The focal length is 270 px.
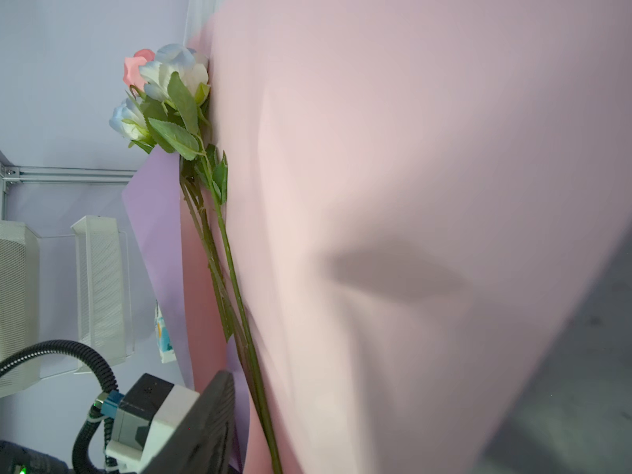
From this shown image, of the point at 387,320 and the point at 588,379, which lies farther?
the point at 387,320

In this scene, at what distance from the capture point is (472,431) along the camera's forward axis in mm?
91

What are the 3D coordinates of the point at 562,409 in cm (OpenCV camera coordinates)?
(6.0, 4.0, 7.3)

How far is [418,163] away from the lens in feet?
0.299

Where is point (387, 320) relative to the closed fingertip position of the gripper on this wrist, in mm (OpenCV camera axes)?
(39, -16, 20)

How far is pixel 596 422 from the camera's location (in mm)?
68

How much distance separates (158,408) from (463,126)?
216 mm

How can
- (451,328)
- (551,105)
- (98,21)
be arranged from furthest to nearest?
(98,21) → (451,328) → (551,105)

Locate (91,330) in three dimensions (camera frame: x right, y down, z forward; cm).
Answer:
(-47.9, 18.5, 52.6)

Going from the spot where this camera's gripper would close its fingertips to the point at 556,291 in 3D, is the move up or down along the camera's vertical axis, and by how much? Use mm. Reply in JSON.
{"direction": "up", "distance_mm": 36}

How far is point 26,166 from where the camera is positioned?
2.014 ft

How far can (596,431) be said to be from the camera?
0.225 ft

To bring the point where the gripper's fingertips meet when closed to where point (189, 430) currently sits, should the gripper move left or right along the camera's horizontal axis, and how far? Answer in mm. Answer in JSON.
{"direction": "left", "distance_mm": 22}

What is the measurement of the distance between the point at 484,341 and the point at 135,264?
0.857 metres

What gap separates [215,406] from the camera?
0.074m

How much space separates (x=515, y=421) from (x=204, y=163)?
11.68 inches

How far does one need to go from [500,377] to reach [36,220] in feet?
3.128

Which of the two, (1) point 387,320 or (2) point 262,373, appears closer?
(1) point 387,320

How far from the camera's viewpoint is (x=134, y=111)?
0.974ft

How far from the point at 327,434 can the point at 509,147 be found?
0.525 feet

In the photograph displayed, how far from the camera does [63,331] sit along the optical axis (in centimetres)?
60.3

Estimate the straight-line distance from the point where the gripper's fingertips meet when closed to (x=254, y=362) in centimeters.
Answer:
16.2

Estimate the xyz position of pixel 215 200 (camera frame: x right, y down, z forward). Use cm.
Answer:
(-10.9, -3.7, 27.7)

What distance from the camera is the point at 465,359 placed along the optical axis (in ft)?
0.296

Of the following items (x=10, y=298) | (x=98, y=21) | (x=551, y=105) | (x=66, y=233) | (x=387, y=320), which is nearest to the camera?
(x=551, y=105)

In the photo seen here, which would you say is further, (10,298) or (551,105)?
(10,298)

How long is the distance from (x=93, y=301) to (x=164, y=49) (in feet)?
1.750
